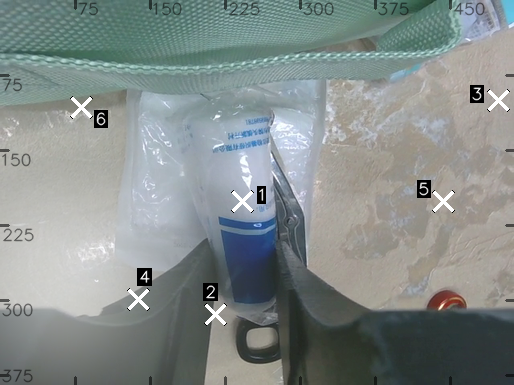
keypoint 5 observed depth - 7.5 inches
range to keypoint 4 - 3.1 inches
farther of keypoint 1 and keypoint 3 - keypoint 3
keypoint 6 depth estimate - 5.4 inches
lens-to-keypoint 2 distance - 6.8 inches
